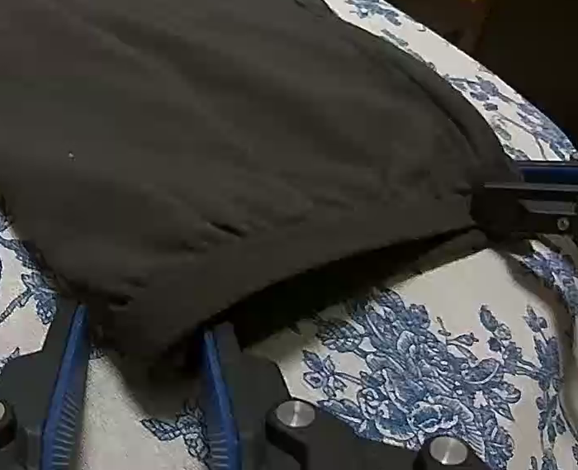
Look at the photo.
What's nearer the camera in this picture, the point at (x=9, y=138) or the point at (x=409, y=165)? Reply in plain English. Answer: The point at (x=9, y=138) is in front.
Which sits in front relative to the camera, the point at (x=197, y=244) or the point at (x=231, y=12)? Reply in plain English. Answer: Looks like the point at (x=197, y=244).
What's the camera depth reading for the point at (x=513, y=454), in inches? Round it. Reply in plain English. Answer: I'd estimate 6 in.
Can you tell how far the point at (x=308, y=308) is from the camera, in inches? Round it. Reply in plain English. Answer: Its depth is about 6 in.
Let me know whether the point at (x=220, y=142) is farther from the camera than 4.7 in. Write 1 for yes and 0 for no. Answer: 1
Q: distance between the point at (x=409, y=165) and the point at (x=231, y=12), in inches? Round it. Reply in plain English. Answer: 4 in or so.
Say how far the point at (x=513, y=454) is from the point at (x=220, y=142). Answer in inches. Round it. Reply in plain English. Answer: Roughly 5 in in a straight line.
